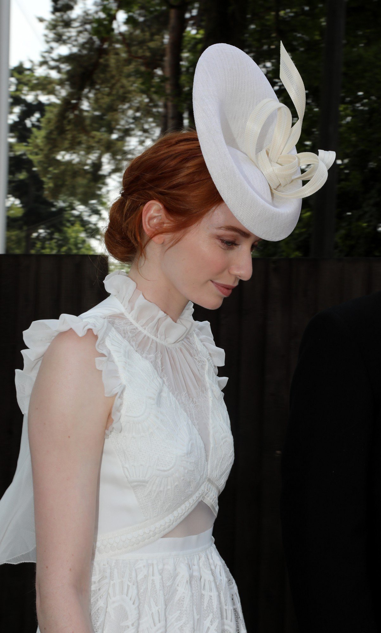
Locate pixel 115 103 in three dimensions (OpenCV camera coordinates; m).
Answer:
(-0.59, -1.69, 4.77)

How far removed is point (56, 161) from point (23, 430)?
366 centimetres

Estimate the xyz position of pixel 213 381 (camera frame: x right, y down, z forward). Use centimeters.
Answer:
(6, 17, 160)

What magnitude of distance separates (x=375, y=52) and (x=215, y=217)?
3.87 meters

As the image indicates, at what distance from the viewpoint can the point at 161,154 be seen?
4.80ft

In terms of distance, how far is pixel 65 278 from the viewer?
323cm

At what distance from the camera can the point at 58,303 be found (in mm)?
3230

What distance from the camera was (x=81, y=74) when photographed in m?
4.77

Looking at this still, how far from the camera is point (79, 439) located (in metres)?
1.10

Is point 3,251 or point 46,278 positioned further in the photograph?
point 3,251

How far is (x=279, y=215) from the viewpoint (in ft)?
4.54

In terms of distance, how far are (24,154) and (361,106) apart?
2.61 m

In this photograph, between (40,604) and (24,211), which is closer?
(40,604)

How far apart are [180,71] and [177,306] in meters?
3.78

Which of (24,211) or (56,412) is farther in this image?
(24,211)

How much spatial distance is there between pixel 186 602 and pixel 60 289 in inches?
86.4

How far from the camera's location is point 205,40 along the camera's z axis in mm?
4684

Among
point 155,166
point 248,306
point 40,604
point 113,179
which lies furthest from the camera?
point 113,179

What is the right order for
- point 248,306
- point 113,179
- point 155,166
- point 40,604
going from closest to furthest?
point 40,604
point 155,166
point 248,306
point 113,179

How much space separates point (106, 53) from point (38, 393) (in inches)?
170

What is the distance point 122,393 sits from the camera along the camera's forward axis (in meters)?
1.21

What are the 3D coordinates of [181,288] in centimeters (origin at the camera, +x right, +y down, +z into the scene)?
(-2, -7, 145)

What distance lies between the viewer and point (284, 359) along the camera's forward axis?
2998mm
